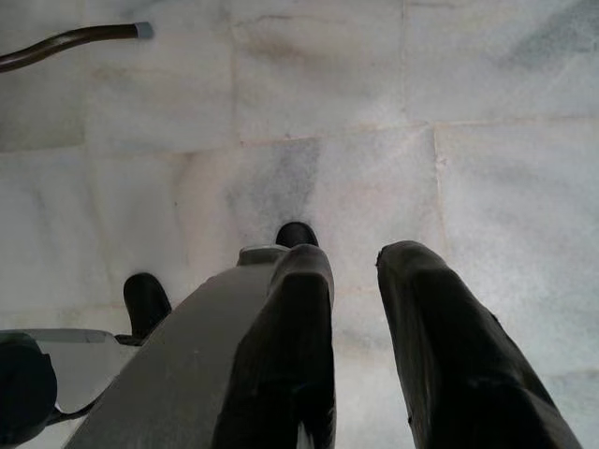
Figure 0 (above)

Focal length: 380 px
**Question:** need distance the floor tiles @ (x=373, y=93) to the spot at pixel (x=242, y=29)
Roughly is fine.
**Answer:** 0.25 m

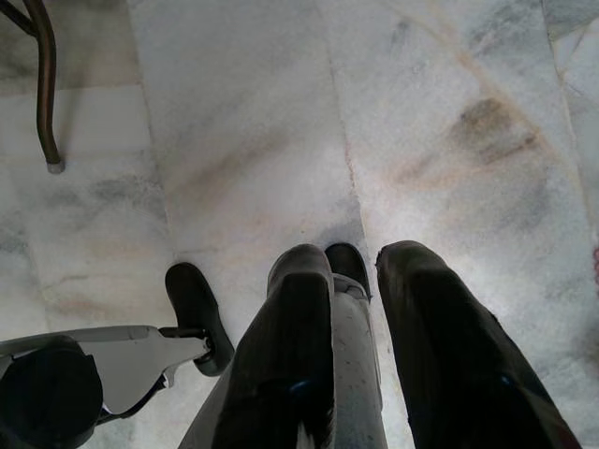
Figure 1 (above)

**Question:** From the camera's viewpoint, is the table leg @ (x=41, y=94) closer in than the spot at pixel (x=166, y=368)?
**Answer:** no

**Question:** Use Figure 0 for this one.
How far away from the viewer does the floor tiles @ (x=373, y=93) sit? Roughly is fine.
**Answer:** 0.62 m

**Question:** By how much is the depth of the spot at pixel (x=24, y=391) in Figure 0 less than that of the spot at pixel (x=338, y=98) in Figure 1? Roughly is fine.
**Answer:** 0.30 m

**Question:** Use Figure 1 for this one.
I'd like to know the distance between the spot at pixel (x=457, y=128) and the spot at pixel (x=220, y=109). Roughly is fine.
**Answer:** 0.38 m

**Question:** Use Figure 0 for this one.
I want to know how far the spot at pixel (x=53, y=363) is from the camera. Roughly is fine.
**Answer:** 0.34 m

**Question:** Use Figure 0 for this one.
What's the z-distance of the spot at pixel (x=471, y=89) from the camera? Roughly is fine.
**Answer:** 0.61 m

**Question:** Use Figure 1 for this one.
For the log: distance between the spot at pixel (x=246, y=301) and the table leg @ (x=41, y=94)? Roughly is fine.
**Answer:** 0.45 m

